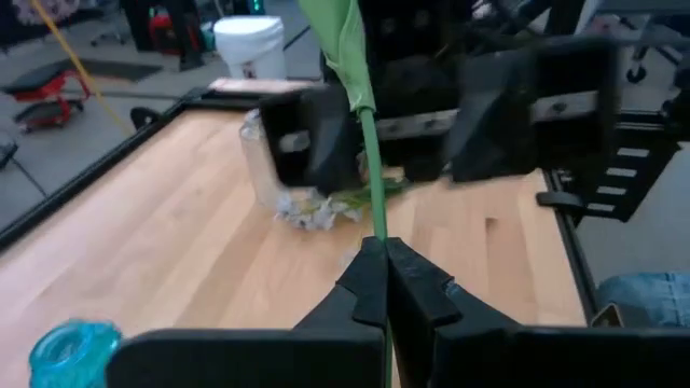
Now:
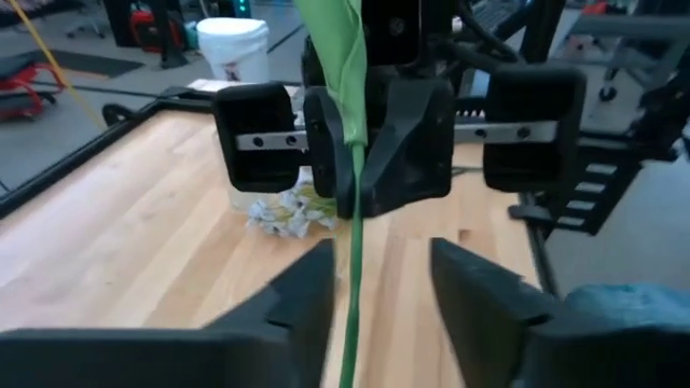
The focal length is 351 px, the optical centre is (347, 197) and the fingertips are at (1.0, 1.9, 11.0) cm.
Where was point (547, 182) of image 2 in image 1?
[589, 156]
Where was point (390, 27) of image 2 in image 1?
[416, 19]
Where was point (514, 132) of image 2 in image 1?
[550, 107]
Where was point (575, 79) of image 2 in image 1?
[610, 45]
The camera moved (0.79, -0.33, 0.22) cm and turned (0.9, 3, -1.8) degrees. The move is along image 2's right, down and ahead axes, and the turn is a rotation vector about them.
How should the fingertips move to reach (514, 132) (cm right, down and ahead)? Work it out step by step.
Match in image 1: (550, 107)
Lens distortion: small
Without the rotation = (550, 107) rotated by (-0.9, -3, 1.8) degrees = (528, 121)
Disparity in x = 528 − 514 = 14 px
Pixels from centre = 528 − 347 = 181 px
Depth = (focal length × move right − pixels from centre × move ahead) ÷ disparity = (351 × 0.79 − 181 × 0.22) ÷ 14 = (277.29 − 39.82) ÷ 14 = 237.47 ÷ 14 = 17.0 cm
Right of the camera = (x − centre x) × depth ÷ focal length = (514 − 347) × 17.0 ÷ 351 = 8.1 cm
Down from the camera = (y − centre y) × depth ÷ focal length = (132 − 197) × 17.0 ÷ 351 = -3.1 cm
Offset = (right, down, depth) − fingertips = (8.1, -3.1, 17.0) − (1.0, 1.9, 11.0) = (7.1, -5.0, 6.0) cm
Would closing now pinch that exact spot? no
